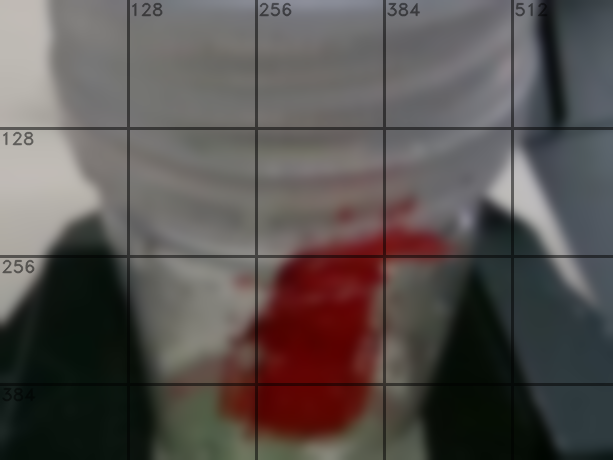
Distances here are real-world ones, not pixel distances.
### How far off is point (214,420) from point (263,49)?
3.6 cm

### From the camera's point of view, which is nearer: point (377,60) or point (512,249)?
point (377,60)

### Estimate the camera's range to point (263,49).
5.1 cm

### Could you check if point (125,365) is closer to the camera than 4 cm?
nope

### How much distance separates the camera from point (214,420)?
7.3 cm

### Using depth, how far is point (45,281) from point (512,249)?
4.1 cm

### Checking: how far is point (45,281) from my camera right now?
6.9 cm

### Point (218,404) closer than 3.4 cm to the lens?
nope

